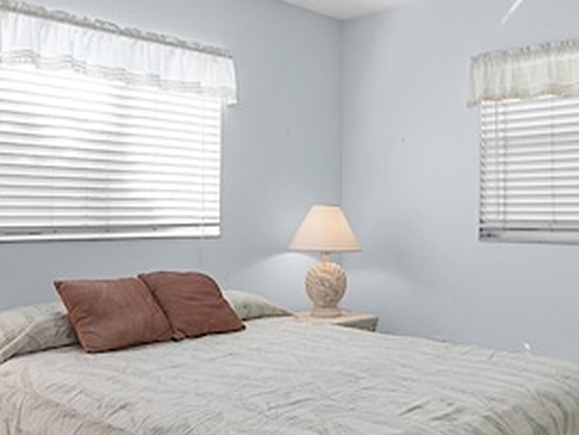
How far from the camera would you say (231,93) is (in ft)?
13.1

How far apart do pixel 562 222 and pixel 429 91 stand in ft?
3.71

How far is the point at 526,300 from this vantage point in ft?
12.5

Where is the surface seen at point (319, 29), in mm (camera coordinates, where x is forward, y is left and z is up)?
(4622, -199, 1229)

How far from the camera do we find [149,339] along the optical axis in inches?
116

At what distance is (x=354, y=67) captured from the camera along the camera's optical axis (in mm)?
4689

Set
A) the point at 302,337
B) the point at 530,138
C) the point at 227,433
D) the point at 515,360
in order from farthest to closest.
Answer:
the point at 530,138, the point at 302,337, the point at 515,360, the point at 227,433

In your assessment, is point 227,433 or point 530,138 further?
point 530,138

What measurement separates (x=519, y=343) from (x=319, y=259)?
4.31 ft

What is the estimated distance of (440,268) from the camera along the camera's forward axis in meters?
4.18

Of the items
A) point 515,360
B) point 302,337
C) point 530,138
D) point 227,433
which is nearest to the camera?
point 227,433

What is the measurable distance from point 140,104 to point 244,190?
32.4 inches

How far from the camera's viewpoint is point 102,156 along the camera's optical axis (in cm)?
351

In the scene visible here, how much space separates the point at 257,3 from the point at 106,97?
48.1 inches

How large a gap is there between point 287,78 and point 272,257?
111cm

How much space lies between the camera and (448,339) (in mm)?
4110

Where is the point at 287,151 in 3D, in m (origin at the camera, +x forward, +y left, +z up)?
(4.40, 0.01, 0.41)

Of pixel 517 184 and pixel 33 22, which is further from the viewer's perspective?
pixel 517 184

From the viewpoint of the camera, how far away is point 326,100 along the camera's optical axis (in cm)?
465

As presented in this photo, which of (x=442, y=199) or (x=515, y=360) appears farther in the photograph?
(x=442, y=199)

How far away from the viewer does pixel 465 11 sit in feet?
13.4

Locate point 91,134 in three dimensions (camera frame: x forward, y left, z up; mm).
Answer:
(3464, 961, 403)

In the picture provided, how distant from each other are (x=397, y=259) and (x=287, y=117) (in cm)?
112
